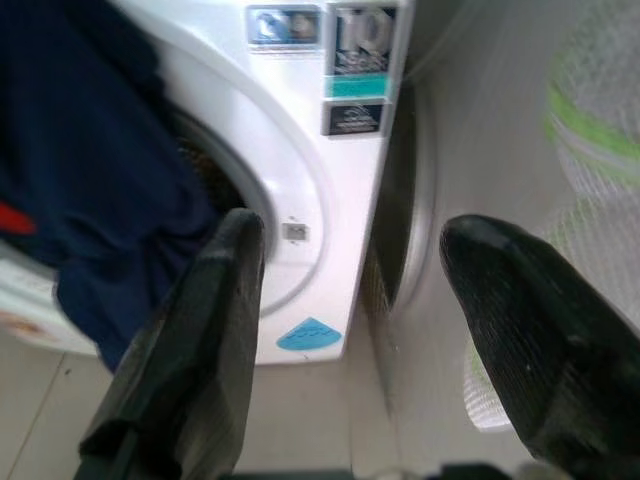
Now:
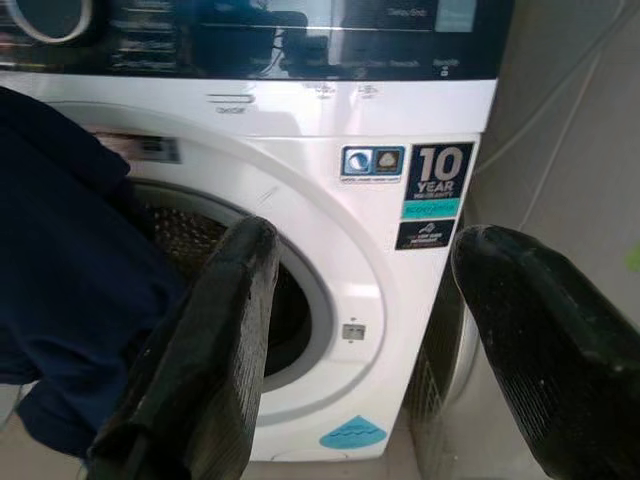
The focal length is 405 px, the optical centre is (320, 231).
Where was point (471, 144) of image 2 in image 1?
[395, 4]
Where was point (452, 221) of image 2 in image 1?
[382, 101]
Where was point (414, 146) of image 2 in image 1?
[330, 6]
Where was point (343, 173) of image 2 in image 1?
[251, 40]
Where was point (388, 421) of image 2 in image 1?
[341, 322]
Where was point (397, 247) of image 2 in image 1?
[325, 132]
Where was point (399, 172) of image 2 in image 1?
[316, 39]
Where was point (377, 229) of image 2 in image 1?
[302, 112]
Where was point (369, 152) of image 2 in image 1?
[277, 13]
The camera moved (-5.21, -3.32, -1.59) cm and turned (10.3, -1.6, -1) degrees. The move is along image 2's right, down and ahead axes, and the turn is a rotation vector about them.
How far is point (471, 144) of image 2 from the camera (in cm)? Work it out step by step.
Match in image 1: (395, 4)
Lens distortion: small
Corrected for the turn = (395, 4) rotated by (-10.3, 1.6, 1) degrees = (404, 92)
Disparity in x = 404 − 471 = -67 px
Pixels from centre = 404 − 320 = 84 px
Depth = (focal length × move right − pixels from centre × move ahead) ÷ disparity = (405 × (-5.21) − 84 × (-1.59)) ÷ (-67) = (-2110.05 − (-133.56)) ÷ (-67) = -1976.49 ÷ (-67) = 29.5 cm
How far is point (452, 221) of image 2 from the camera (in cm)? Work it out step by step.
Match in image 1: (382, 101)
Lens distortion: small
Corrected for the turn = (382, 101) rotated by (-10.3, 1.6, 1) degrees = (393, 178)
Disparity in x = 393 − 452 = -59 px
Pixels from centre = 393 − 320 = 73 px
Depth = (focal length × move right − pixels from centre × move ahead) ÷ disparity = (405 × (-5.21) − 73 × (-1.59)) ÷ (-59) = (-2110.05 − (-116.07)) ÷ (-59) = -1993.98 ÷ (-59) = 33.8 cm
